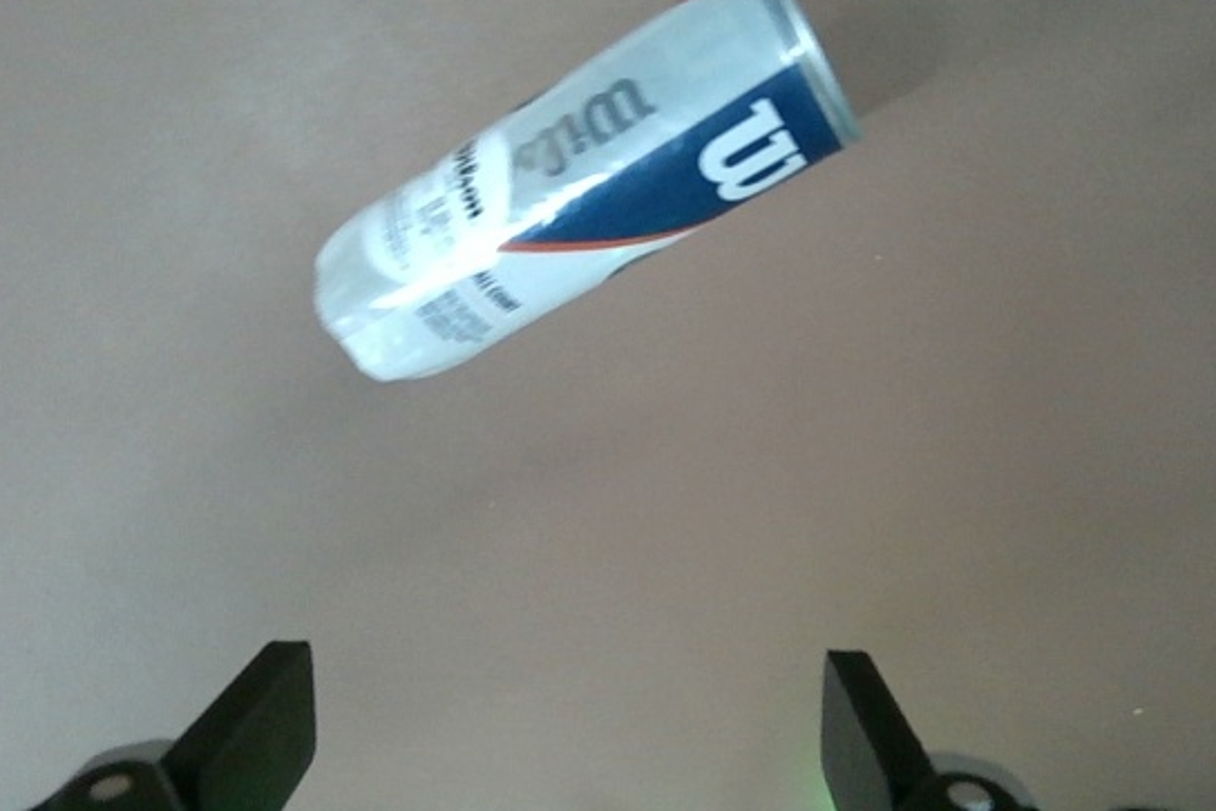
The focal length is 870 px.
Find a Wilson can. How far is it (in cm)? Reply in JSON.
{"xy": [718, 99], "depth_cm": 28.0}
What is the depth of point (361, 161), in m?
0.380
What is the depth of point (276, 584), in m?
0.512
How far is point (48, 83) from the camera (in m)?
0.376
